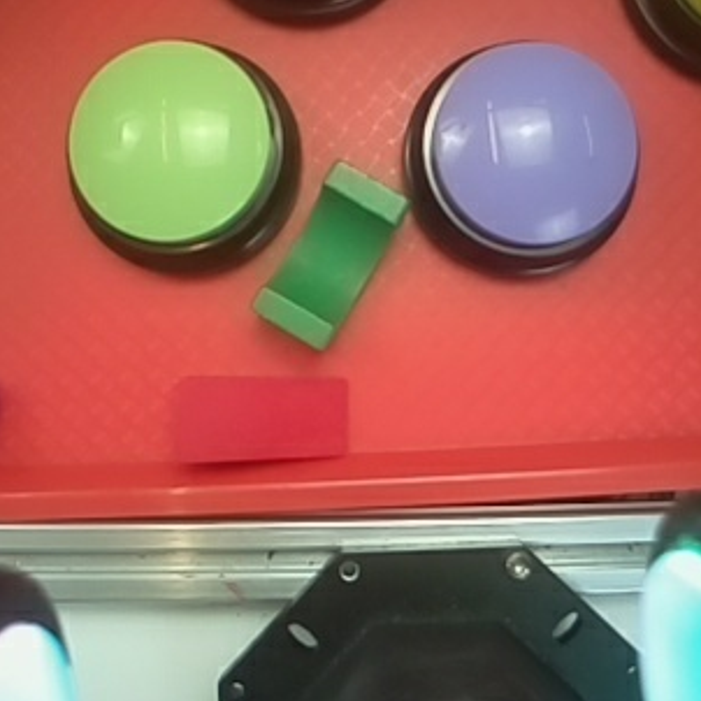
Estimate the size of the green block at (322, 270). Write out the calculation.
Actual span ~ 5.8 cm
Opposite edges: (288, 330), (375, 182)
Apparent span = sqrt((375 - 288)**2 + (330 - 182)**2) = 172 px
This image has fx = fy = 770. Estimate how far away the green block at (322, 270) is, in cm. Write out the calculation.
Distance from the camera = focal length * actual span / apparent span = 770 * 5.8 / 172 = 26.0 cm
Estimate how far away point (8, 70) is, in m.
0.289
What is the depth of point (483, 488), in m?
0.274
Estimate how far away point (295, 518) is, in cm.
27.8
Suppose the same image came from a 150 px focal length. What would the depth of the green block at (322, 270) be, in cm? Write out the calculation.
Distance from the camera = focal length * actual span / apparent span = 150 * 5.8 / 172 = 5.1 cm
